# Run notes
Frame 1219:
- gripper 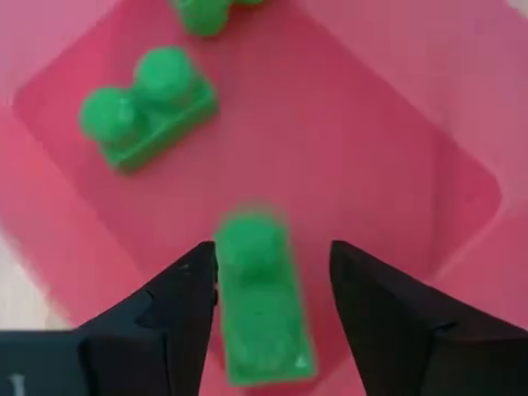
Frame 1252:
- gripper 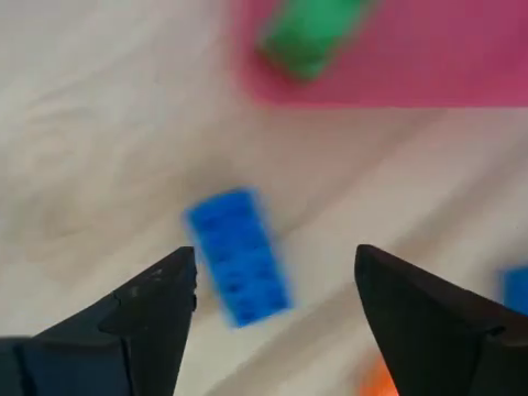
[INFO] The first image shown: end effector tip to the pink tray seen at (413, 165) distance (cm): 11.1
